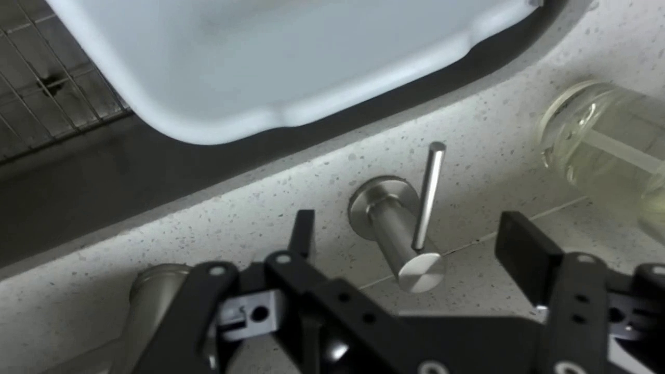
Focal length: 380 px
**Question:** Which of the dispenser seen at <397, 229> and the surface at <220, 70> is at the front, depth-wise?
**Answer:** dispenser seen at <397, 229>

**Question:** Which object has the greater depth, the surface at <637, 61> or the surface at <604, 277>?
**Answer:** surface at <637, 61>

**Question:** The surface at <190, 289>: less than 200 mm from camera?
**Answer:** Yes.

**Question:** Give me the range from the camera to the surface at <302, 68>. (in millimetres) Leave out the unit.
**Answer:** 279

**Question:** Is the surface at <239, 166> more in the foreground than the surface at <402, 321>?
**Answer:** No.

